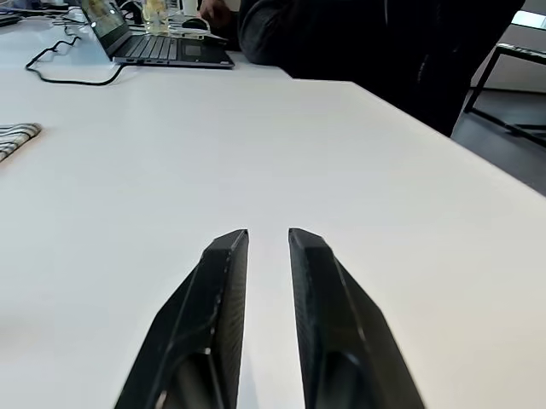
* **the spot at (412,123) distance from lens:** 17.2 inches
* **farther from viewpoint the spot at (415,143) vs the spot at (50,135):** the spot at (415,143)
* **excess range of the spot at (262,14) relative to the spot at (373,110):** 3.6 inches
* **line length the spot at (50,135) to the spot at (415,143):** 17.8 inches
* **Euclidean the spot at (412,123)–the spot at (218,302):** 19.1 inches
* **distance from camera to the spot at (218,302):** 2.4 inches
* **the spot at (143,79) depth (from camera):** 17.9 inches
